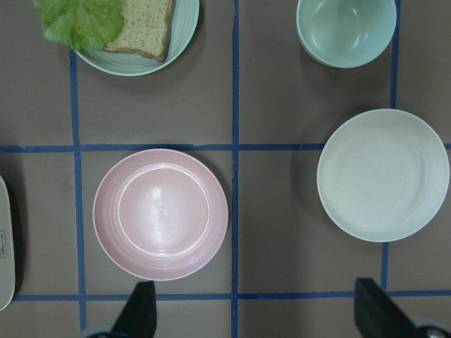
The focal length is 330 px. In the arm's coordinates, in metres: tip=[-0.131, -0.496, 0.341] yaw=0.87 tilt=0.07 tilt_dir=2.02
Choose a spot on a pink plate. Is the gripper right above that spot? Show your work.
Pink plate: pixel (160, 213)
Going straight down, the gripper lands at: (231, 195)
Offset right in the image ~ -0.111 m
Offset up in the image ~ -0.027 m
Image right, in the arm's axes = (cos(yaw), sin(yaw)) = (cos(0.87), sin(0.87)) = (0.645, 0.764)
Image up, in the arm's axes = (-sin(yaw), cos(yaw)) = (-0.764, 0.645)
Move = offset right * image right + offset up * image up = -0.111 * (0.645, 0.764) + (-0.027) * (-0.764, 0.645) = (-0.051, -0.102) m
Target = tip + move = (-0.131, -0.496) + (-0.051, -0.102) = (-0.182, -0.598) m
Length of the move = sqrt((-0.051)**2 + (-0.102)**2) = 0.114 m
Lined up (within 0.02 m)? 0.114 >= 0.02, so no
